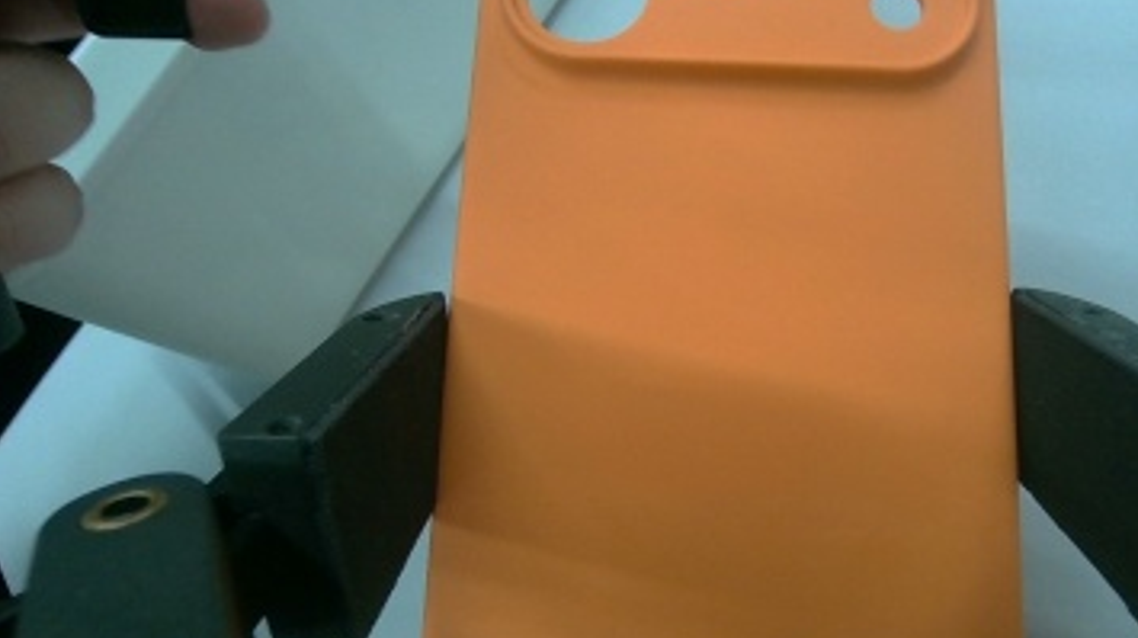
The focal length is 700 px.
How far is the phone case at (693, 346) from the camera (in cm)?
8.2
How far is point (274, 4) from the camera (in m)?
0.208
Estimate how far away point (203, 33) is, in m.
0.139
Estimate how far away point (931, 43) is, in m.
0.085
